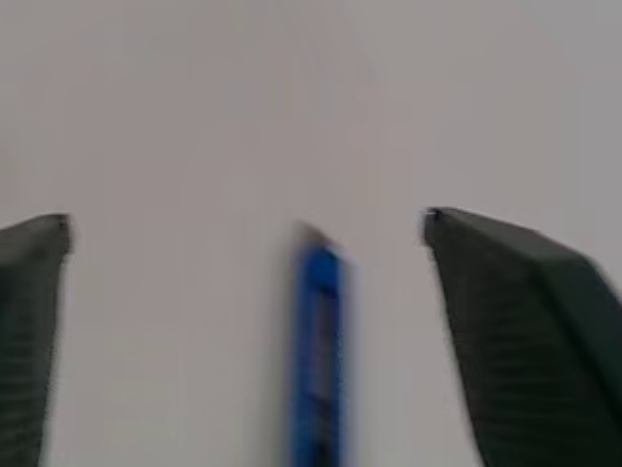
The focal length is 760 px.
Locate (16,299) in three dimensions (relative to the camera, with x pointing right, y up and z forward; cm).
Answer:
(-2.9, -0.6, 7.1)

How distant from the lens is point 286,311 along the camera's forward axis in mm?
205

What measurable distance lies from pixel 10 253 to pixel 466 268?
0.173ft

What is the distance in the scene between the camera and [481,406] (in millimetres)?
89

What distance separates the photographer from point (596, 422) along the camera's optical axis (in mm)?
67

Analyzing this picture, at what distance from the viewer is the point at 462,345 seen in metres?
0.097

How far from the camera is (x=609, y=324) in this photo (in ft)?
0.238

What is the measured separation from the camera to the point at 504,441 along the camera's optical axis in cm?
8.2

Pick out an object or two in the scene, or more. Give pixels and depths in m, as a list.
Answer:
- cutter (316,433): 0.191 m

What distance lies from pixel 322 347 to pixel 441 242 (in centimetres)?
10.4

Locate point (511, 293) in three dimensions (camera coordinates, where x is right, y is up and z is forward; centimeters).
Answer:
(2.0, -0.6, 8.0)

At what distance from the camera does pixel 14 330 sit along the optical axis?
7.0 cm

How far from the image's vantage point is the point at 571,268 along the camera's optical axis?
78 mm
